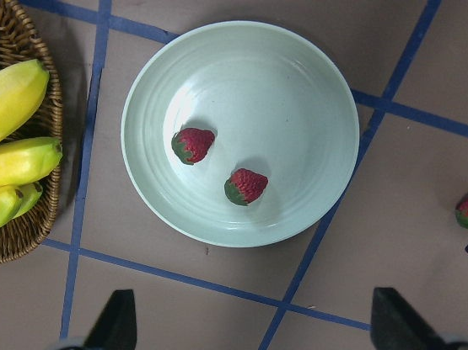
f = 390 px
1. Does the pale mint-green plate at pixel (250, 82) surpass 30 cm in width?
no
